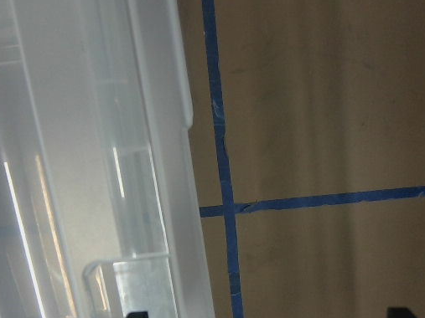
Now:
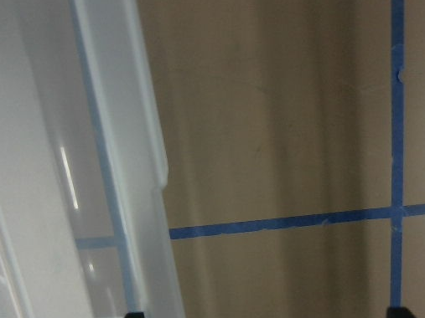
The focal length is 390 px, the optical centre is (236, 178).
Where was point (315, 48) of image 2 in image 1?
[420, 29]
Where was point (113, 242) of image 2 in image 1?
[220, 212]
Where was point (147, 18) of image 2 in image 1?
[270, 0]
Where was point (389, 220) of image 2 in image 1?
out of view
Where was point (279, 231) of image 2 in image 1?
[378, 203]
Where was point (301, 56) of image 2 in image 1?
[407, 37]
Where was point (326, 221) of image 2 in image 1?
[422, 193]
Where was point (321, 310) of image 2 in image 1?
[412, 282]
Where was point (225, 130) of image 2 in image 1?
[333, 105]
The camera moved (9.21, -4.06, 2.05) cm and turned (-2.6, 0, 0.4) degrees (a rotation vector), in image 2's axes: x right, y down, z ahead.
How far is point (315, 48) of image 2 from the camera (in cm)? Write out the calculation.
Same point in image 1: (420, 29)
Lens distortion: small
Without the rotation = (420, 29) rotated by (2.6, 0, -0.4) degrees = (422, 7)
Parallax in x = 422 - 315 = 107 px
Pixels from centre = 422 - 236 = 186 px
Depth = (focal length × move right - pixels from centre × move ahead) / parallax = (390 × 9.21 - 186 × 2.05) / 107 = (3591.9 - 381.3) / 107 = 3210.6 / 107 = 30.0 cm
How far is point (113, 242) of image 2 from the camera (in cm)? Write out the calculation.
Same point in image 1: (220, 212)
Lens distortion: small
Without the rotation = (220, 212) rotated by (2.6, 0, -0.4) degrees = (220, 194)
Parallax in x = 220 - 113 = 107 px
Pixels from centre = 220 - 236 = -16 px
Depth = (focal length × move right - pixels from centre × move ahead) / parallax = (390 × 9.21 - (-16) × 2.05) / 107 = (3591.9 - (-32.8)) / 107 = 3624.7 / 107 = 33.9 cm
